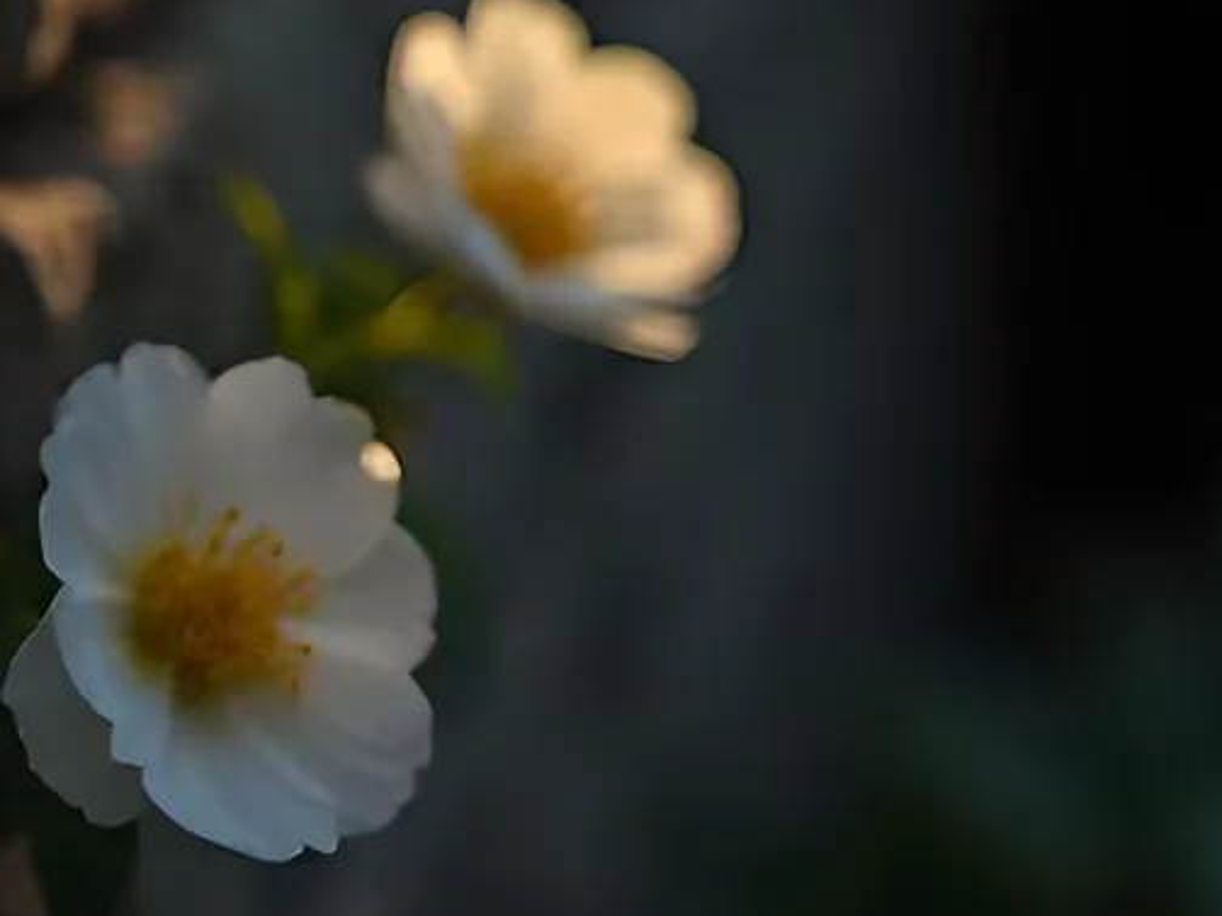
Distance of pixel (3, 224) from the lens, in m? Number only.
0.558
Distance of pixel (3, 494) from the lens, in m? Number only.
0.560
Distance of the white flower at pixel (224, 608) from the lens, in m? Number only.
0.519
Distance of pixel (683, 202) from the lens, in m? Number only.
0.640
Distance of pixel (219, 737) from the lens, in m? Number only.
0.513
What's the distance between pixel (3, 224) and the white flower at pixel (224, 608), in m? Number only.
0.061
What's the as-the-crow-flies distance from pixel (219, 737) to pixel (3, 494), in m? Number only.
0.056
